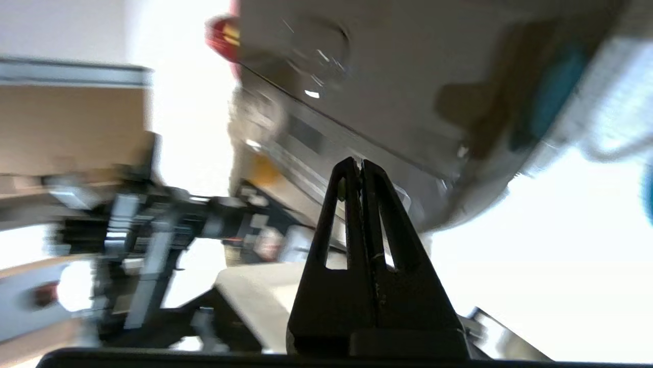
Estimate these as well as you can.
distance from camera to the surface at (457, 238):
15.1 in
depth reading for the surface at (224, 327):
12.0 in
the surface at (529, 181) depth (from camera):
12.5 in
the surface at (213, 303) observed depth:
12.6 in
